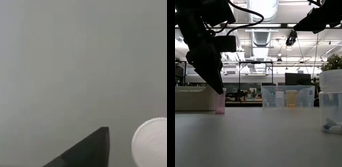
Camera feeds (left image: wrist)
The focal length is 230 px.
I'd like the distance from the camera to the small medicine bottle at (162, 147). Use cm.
It's 8.8 centimeters away.
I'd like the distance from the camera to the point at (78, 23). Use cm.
It's 17.8 centimeters away.
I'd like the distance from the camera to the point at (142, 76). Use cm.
It's 15.7 centimeters away.
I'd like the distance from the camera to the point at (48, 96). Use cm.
It's 17.6 centimeters away.
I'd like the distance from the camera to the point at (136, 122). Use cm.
It's 15.3 centimeters away.
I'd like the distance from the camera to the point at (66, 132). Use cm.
It's 16.8 centimeters away.
